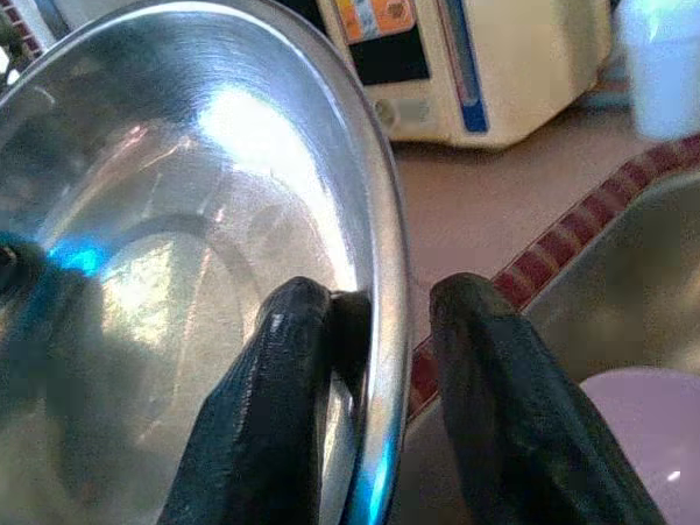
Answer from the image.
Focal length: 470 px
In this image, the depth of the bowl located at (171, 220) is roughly 15 cm.
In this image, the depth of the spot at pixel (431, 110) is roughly 30 cm.
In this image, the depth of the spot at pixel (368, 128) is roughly 9 cm.
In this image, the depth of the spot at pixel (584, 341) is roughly 25 cm.
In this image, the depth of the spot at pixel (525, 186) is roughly 27 cm.
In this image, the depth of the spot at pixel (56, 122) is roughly 16 cm.
